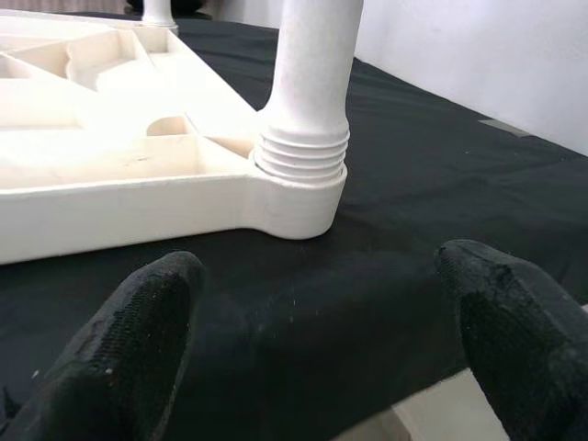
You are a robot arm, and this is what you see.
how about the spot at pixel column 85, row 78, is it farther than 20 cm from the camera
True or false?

true

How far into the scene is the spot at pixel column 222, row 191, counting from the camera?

21.4 cm

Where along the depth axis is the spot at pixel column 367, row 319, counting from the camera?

19.9 cm

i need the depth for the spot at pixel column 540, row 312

6.4 cm

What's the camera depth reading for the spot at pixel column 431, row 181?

33.8 cm

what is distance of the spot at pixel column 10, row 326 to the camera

16.0 cm

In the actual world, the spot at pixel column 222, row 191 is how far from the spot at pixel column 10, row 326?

11.6 cm

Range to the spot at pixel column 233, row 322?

17.2 cm

